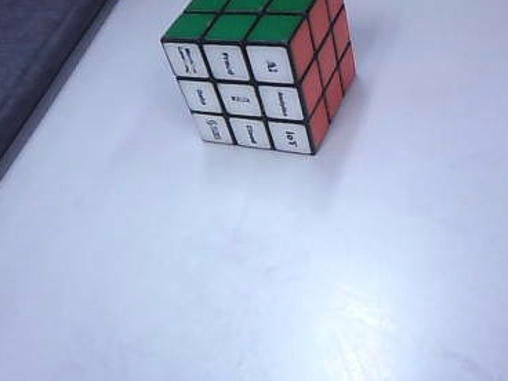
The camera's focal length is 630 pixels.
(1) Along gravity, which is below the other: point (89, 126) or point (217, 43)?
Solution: point (89, 126)
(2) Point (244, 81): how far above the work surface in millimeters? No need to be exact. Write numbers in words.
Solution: thirty-eight millimetres
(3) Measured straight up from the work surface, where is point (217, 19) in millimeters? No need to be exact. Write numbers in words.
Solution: fifty-seven millimetres
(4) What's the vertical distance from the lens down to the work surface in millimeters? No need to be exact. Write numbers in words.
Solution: one hundred eighty-three millimetres
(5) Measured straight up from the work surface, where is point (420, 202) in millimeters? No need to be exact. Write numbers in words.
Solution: zero millimetres
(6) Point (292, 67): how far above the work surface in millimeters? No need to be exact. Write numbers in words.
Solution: forty-five millimetres
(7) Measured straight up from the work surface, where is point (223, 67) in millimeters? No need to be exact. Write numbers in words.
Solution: forty-five millimetres
